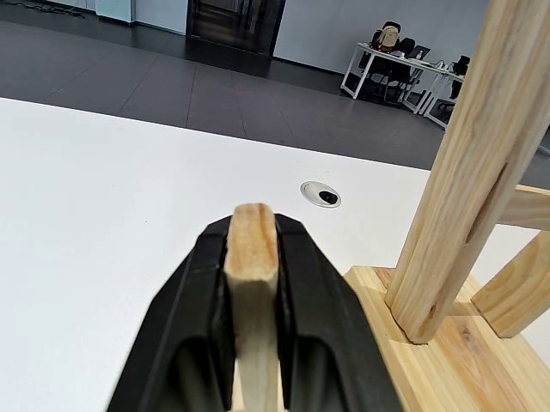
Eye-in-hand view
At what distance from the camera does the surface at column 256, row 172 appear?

0.371 m

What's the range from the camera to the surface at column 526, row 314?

0.199 m

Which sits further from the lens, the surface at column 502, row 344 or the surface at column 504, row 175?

the surface at column 502, row 344

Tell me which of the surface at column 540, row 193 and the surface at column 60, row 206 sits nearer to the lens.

the surface at column 540, row 193

